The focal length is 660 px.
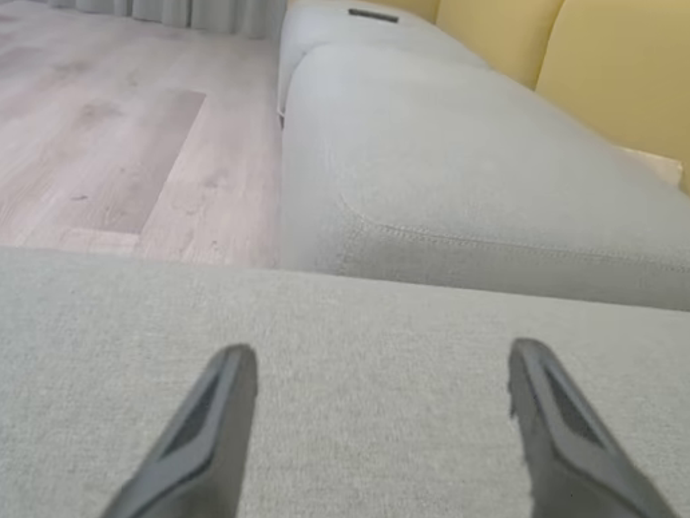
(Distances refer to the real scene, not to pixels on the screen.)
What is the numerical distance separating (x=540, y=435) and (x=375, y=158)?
28.50 inches

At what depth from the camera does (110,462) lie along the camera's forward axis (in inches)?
10.30

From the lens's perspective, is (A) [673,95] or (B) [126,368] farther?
(A) [673,95]

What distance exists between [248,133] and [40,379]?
1782 millimetres

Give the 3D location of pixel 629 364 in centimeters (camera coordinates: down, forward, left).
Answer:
(6.5, 39.0, -17.5)

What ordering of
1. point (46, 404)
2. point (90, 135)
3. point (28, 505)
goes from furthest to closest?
point (90, 135), point (46, 404), point (28, 505)

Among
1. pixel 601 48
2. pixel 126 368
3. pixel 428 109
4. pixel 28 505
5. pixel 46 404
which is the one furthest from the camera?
pixel 601 48

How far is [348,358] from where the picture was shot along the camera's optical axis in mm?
354

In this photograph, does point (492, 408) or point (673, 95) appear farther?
point (673, 95)

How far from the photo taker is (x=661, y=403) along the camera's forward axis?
35.1 centimetres

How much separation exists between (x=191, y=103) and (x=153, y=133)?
1.219 feet

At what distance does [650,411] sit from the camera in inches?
13.46

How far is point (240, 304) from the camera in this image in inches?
15.76

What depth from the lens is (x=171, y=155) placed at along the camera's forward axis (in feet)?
5.669

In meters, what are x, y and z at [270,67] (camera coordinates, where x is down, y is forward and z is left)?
(-0.838, 2.959, 0.322)

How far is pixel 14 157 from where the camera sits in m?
1.542

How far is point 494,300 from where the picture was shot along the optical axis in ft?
1.528

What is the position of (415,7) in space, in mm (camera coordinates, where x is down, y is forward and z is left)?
(-1044, 2780, -296)

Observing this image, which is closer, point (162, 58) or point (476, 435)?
point (476, 435)

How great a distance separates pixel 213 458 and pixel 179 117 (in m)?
2.082

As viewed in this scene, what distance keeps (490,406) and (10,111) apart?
1865 mm

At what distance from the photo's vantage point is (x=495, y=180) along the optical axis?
0.766 metres

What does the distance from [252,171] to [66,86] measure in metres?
0.845
